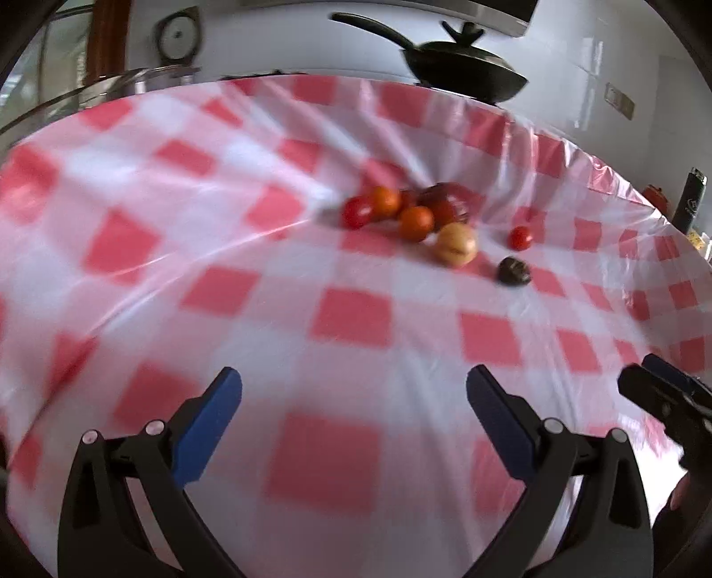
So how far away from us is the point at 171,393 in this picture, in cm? 13.5 centimeters.
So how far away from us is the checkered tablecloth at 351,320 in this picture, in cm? 20.0 centimeters.
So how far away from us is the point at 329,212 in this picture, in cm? 31.6 centimeters.
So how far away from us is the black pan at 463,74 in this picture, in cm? 37.5 centimeters.
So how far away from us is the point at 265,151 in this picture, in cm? 26.5 centimeters.
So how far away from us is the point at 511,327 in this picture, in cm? 21.3 centimeters.
